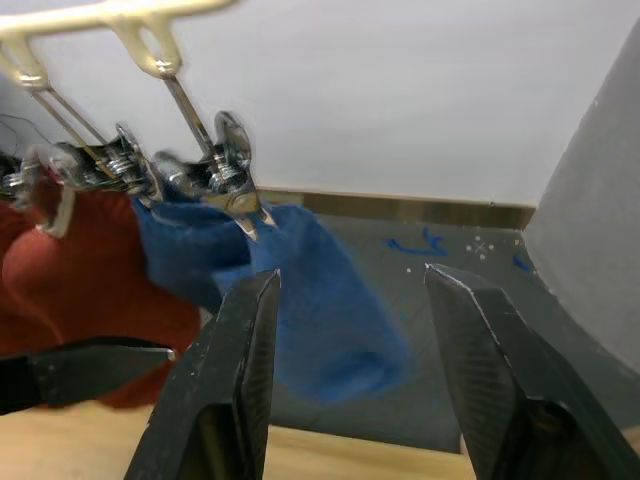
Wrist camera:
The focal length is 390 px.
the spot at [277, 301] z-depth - 90 millimeters
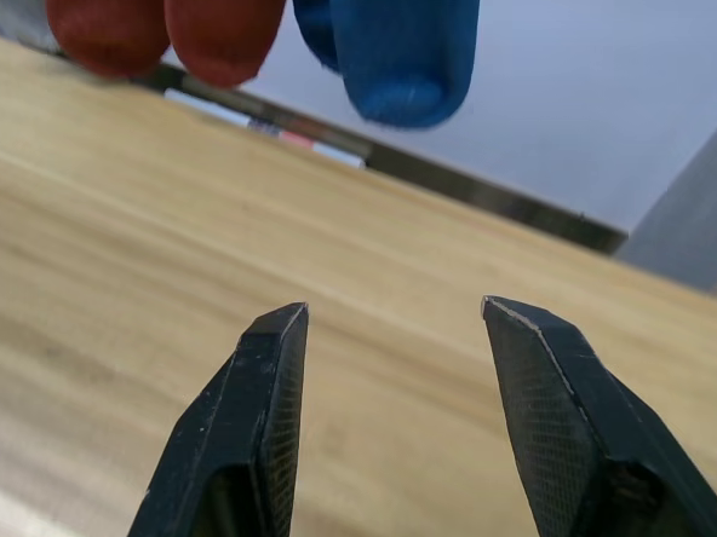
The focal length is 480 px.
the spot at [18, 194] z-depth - 232 millimeters
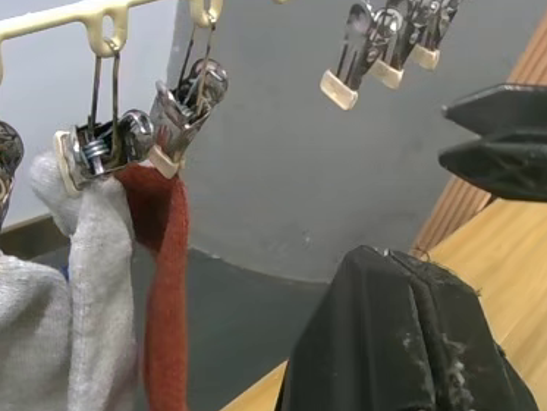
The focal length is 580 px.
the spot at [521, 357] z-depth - 408 millimeters
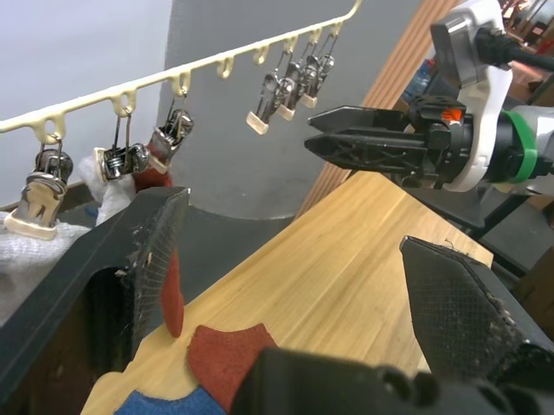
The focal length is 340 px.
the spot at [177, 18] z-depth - 807 millimeters
